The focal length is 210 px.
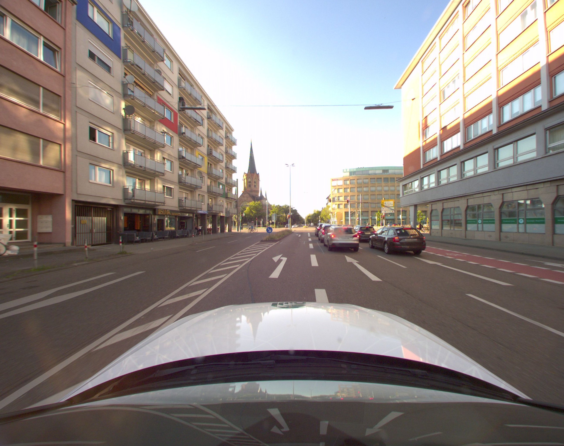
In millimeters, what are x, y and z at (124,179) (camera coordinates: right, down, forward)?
(-13261, -3448, 17298)

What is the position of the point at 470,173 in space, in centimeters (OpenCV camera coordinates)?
(1699, -441, 1942)

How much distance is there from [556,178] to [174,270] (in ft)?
68.3

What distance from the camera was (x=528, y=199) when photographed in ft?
46.9

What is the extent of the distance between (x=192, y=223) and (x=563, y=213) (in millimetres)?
33125

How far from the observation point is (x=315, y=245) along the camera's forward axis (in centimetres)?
1579

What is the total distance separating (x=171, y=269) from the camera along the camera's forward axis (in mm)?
7656

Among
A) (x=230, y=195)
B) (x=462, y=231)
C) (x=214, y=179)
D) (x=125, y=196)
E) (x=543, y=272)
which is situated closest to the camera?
(x=543, y=272)

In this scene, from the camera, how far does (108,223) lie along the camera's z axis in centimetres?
1695

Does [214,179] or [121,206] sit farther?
[214,179]

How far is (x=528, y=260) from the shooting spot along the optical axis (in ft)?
30.7

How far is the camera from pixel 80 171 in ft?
45.4

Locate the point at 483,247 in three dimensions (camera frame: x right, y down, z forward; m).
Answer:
(13.08, 1.67, 14.00)

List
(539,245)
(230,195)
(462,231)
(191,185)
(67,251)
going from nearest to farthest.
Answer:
1. (67,251)
2. (539,245)
3. (462,231)
4. (191,185)
5. (230,195)

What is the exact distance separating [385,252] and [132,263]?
1247 centimetres

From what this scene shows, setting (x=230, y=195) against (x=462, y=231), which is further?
(x=230, y=195)

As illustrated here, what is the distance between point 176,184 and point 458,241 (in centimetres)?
2837

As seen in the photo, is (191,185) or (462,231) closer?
(462,231)

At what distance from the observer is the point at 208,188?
32.0m

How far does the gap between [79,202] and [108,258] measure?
286 inches

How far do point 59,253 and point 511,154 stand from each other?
29512mm

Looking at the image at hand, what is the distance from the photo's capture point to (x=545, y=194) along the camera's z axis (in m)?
13.2

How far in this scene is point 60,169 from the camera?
1268 cm
